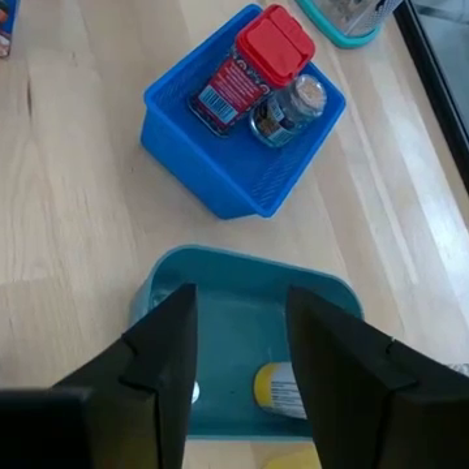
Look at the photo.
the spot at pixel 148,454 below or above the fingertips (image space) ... below
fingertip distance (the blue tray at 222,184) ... 0.176 metres
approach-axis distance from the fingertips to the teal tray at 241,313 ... 0.174 metres
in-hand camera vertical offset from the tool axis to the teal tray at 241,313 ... down 0.108 metres
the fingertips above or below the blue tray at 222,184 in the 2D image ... below
